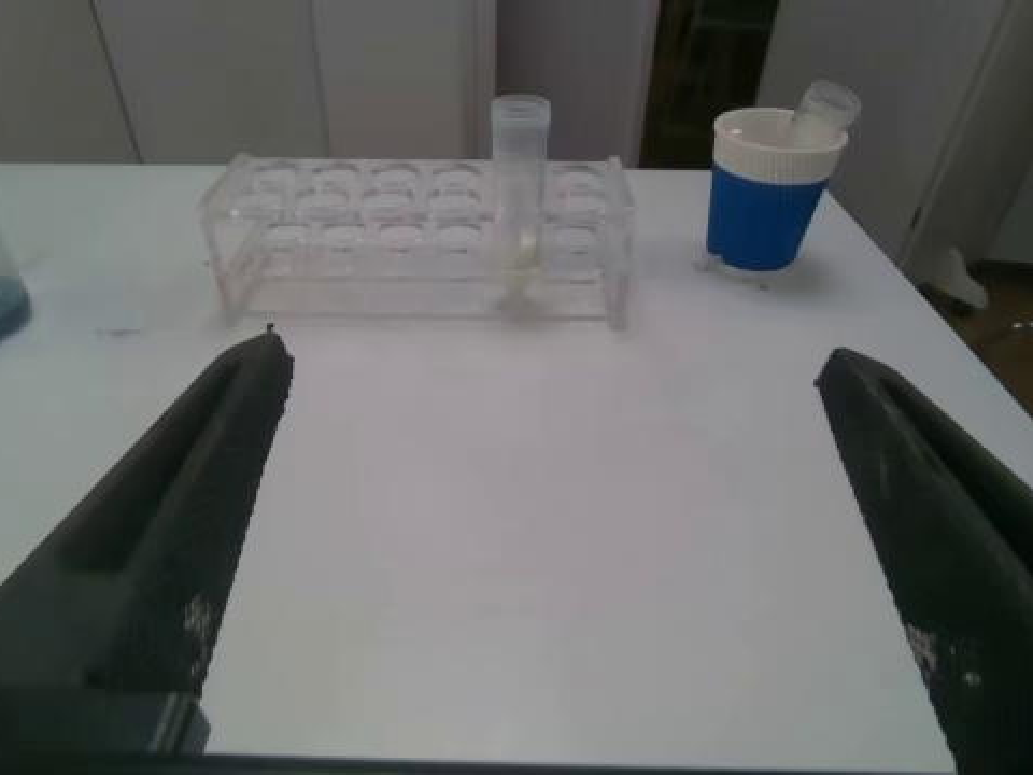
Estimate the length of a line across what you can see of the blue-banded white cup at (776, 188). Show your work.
True size ≈ 10.0 cm
Opposite edges: (770, 270), (782, 111)
Size in the image = √((782 − 770)² + (270 − 111)²) = 159 px
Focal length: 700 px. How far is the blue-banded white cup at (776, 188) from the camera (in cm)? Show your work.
Depth = focal length × true size / size in the image = 700 × 10.0 / 159 = 44.0 cm
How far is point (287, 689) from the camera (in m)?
0.241
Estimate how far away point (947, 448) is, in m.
0.096
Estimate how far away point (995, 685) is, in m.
0.078
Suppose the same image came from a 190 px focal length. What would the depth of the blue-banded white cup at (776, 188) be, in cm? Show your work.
Depth = focal length × true size / size in the image = 190 × 10.0 / 159 = 11.9 cm
